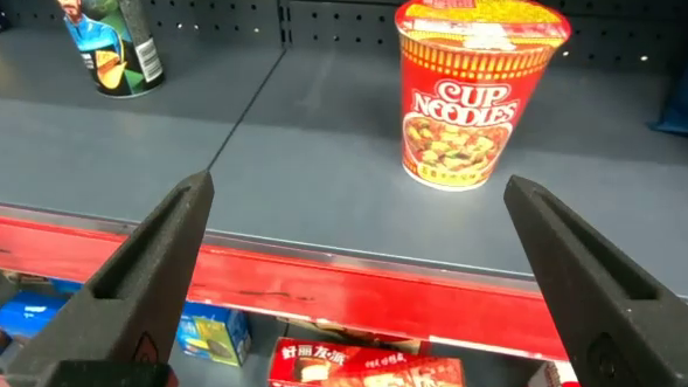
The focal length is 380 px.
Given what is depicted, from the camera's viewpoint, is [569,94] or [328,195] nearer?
[328,195]

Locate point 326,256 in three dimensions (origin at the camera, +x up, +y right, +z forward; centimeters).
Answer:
(-4.1, -1.1, 24.6)

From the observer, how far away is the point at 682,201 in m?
0.283

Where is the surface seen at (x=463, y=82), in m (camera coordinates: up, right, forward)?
(0.067, 0.072, 0.231)

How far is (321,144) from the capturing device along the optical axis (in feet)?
1.044

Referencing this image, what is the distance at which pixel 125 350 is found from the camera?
6.6cm

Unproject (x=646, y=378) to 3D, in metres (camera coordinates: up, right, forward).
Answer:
(-0.032, 0.053, 0.067)

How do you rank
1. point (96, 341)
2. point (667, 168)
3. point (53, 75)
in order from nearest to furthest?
point (96, 341) < point (667, 168) < point (53, 75)

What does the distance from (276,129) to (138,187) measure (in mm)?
119

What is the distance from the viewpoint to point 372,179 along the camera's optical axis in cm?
28.9

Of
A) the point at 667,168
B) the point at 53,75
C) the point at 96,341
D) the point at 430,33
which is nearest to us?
the point at 96,341

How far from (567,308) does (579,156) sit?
0.265 metres

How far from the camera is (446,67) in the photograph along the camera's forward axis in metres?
0.230

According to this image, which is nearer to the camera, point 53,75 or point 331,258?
point 331,258

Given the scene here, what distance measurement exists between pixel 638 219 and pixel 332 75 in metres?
0.291

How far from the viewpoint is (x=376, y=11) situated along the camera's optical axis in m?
0.435

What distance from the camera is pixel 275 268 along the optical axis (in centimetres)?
25.4

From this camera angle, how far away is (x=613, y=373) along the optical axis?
2.99 inches

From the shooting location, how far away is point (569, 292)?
0.299ft

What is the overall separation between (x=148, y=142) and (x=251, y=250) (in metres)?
0.147

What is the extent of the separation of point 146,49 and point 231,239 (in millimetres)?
230

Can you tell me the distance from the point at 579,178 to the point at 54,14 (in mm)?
608

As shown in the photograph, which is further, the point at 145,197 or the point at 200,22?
the point at 200,22
